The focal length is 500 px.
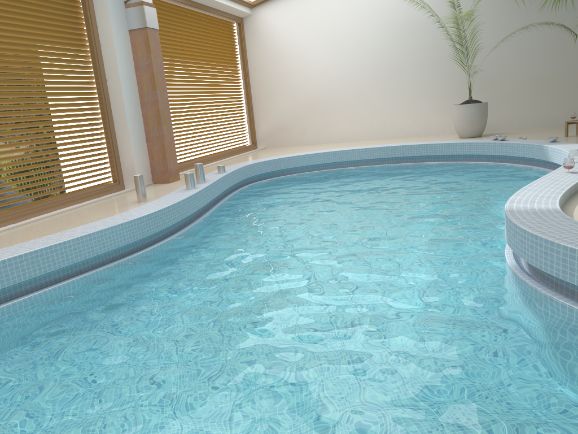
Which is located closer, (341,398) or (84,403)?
(341,398)

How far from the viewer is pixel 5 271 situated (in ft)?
11.8

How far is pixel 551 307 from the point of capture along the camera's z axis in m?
2.72

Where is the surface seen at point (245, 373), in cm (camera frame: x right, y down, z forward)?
(-21, 73, 236)

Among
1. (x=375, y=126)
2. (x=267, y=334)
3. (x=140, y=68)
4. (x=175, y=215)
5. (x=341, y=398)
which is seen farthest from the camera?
(x=375, y=126)

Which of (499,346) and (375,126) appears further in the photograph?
(375,126)

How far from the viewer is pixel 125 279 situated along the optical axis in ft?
12.9

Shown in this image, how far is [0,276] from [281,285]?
79.0 inches

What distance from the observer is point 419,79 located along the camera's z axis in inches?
422

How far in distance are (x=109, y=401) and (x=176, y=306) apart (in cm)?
107

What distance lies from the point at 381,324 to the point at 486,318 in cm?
55

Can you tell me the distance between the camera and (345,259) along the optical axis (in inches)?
153

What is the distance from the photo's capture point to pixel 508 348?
2.34 m

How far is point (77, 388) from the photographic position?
2371mm

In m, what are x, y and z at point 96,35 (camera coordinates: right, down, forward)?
(-2.59, -2.44, 6.72)

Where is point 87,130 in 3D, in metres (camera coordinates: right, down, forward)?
(-2.77, -1.19, 6.86)

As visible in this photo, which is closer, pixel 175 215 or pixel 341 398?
pixel 341 398

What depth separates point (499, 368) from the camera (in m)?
2.19

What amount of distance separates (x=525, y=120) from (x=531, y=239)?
27.4ft

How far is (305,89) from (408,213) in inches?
276

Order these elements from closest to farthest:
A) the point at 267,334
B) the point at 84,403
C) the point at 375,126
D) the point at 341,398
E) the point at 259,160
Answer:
1. the point at 341,398
2. the point at 84,403
3. the point at 267,334
4. the point at 259,160
5. the point at 375,126

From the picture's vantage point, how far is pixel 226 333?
280 cm

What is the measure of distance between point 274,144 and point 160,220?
7.37 m
